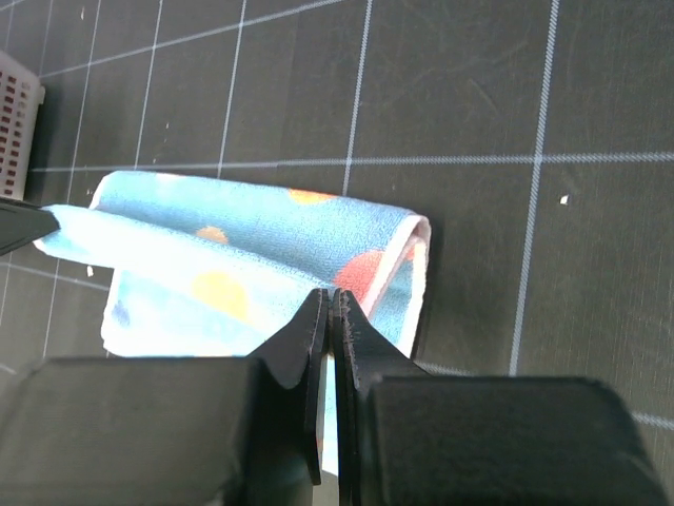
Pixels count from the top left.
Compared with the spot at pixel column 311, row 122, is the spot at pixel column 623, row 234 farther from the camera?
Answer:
No.
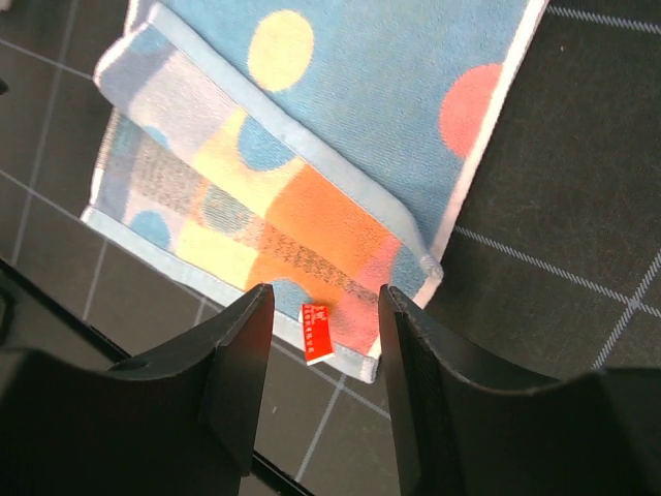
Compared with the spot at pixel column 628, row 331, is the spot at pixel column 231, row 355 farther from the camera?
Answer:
No.
